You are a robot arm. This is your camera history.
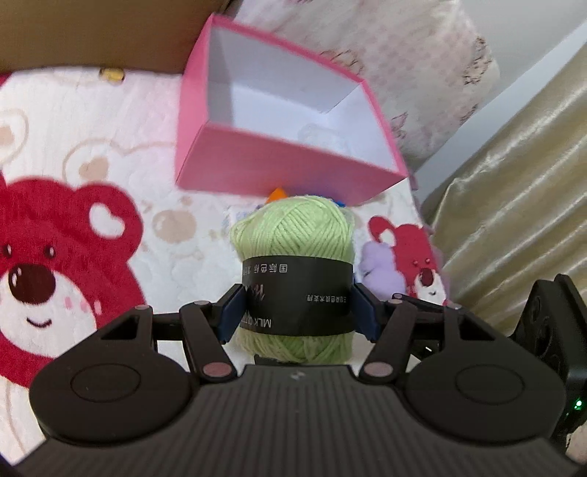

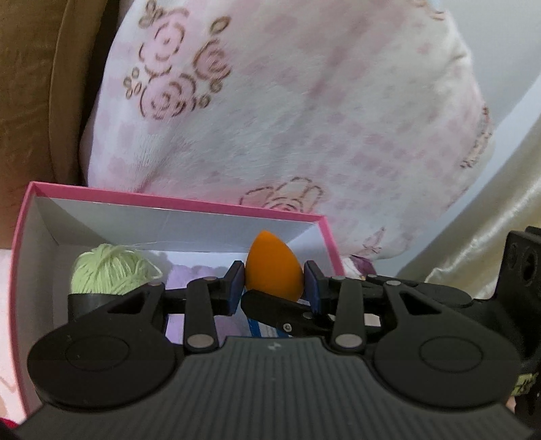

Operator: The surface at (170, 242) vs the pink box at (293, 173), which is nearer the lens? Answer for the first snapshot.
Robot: the surface at (170, 242)
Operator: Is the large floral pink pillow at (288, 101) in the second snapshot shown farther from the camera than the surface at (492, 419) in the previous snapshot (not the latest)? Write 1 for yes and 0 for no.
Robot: 1
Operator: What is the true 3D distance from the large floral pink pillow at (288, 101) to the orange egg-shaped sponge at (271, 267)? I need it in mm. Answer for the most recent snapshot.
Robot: 116 millimeters
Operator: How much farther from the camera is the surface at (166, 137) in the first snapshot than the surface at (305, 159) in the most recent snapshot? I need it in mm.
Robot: 66 millimeters
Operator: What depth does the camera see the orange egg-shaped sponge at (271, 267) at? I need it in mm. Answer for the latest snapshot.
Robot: 151 millimeters
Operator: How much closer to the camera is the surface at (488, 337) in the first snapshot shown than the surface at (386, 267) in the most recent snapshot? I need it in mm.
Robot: 786 millimeters
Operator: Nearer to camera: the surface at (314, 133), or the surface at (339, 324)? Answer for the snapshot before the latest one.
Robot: the surface at (339, 324)
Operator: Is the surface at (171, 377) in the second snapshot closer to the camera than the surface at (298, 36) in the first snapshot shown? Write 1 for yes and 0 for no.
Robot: 1
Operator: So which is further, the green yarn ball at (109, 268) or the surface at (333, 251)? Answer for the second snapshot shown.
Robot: the surface at (333, 251)
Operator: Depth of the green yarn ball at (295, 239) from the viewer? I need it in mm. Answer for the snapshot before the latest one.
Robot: 142 millimeters
